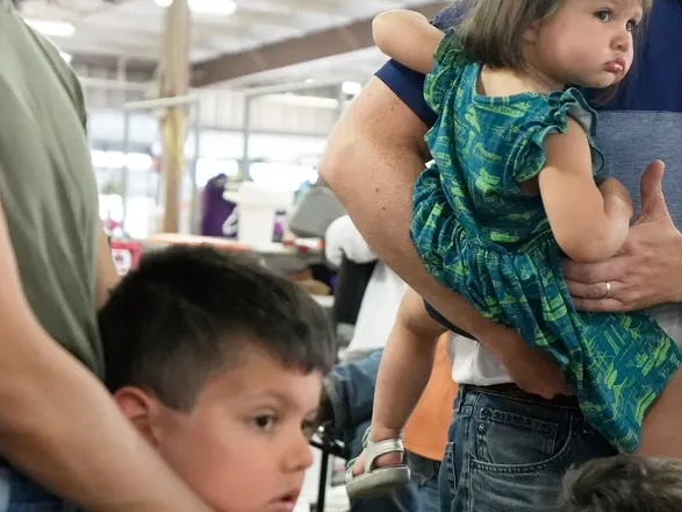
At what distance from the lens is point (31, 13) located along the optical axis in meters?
16.3

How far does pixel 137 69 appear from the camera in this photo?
22.9 meters

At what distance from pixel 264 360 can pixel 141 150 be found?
76.2ft

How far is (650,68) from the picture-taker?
1.63m

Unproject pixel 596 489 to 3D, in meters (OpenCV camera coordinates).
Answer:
(0.32, 0.29, 1.57)

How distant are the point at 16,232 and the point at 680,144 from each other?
0.95 metres

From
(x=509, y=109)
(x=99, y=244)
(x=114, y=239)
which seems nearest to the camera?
(x=99, y=244)

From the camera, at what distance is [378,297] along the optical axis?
4.23 metres

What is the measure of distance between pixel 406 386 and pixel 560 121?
784mm

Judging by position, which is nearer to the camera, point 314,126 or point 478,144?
point 478,144

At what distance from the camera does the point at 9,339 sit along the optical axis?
0.93 meters

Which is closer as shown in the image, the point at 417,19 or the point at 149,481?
the point at 149,481

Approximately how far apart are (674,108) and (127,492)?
37.6 inches

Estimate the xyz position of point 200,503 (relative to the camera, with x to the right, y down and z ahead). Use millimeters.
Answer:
(-110, 196, 1027)

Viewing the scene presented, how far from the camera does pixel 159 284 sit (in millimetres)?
1149

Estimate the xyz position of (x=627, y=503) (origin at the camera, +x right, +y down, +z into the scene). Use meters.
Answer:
(0.36, 0.31, 1.58)

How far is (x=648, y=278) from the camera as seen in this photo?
1.52 metres

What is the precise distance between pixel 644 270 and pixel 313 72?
1922cm

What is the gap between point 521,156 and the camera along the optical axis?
1502mm

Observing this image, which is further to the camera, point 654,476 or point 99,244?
point 654,476

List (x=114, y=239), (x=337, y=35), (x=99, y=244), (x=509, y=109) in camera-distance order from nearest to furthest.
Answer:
(x=99, y=244), (x=509, y=109), (x=114, y=239), (x=337, y=35)

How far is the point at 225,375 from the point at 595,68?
2.27ft

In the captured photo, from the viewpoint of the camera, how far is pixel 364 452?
91.0 inches
